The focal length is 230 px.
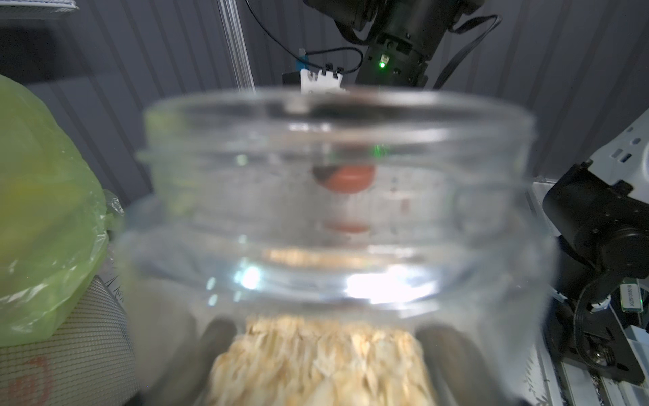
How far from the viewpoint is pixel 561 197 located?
0.26 metres

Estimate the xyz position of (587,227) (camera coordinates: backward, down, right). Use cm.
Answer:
(-22.6, 2.3, 26.2)

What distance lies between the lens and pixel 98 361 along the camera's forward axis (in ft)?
0.70

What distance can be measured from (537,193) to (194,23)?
88.1 centimetres

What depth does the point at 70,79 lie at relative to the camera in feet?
1.32

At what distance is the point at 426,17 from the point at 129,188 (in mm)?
625

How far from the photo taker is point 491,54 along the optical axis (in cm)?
45.0

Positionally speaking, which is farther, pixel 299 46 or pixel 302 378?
pixel 299 46

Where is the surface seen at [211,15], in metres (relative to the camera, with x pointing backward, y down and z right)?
(-0.609, -0.469, -0.302)

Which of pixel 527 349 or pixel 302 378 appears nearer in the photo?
pixel 302 378

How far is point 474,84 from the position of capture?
485 mm

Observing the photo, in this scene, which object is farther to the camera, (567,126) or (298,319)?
(567,126)

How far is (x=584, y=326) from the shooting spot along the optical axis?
0.26 meters

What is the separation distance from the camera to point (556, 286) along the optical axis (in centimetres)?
28.3

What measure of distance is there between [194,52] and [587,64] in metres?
0.84

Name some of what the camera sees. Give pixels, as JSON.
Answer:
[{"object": "pale beige oatmeal flakes", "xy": [316, 362]}]

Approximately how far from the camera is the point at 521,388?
0.751ft

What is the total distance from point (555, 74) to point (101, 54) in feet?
2.84
